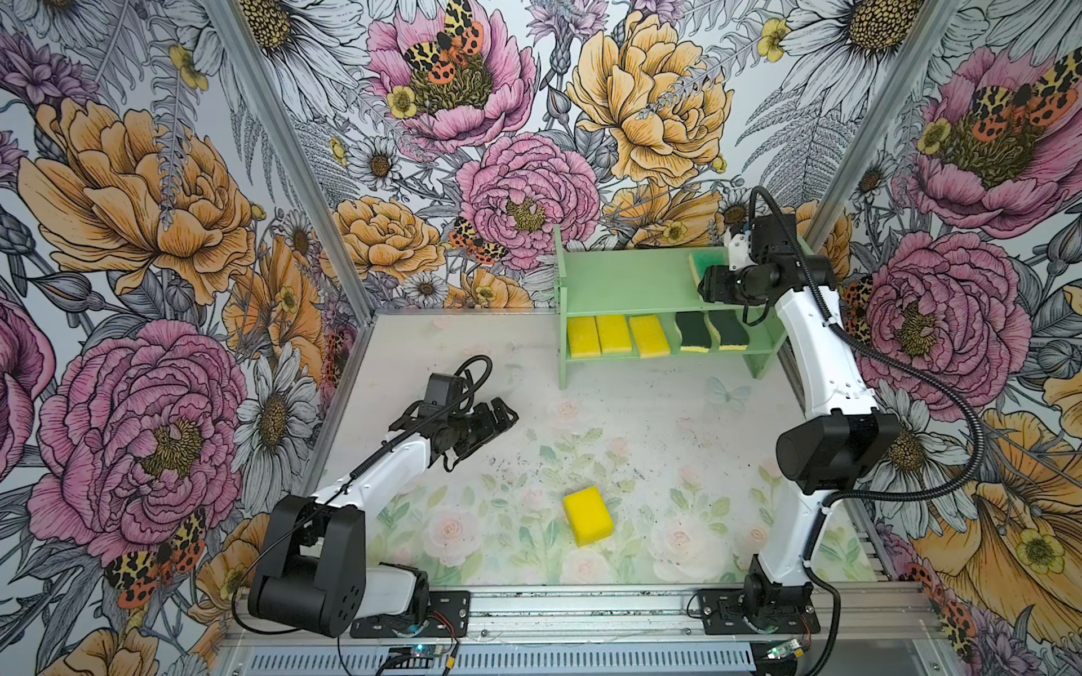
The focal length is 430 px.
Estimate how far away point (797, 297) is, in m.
0.57
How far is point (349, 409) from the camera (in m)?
1.03
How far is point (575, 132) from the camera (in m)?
0.91
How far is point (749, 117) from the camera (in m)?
0.89
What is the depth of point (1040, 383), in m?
0.60
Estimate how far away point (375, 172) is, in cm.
97.4
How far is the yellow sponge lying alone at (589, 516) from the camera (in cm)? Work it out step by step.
Edges: (570, 523), (608, 509)
Real span ≈ 7.9 cm
Span in pixels = √((608 - 570)² + (523 - 509)²) = 40 px
Distance from the camera = focal length · real span / span in pixels = 430 · 7.9 / 40 = 84.9 cm
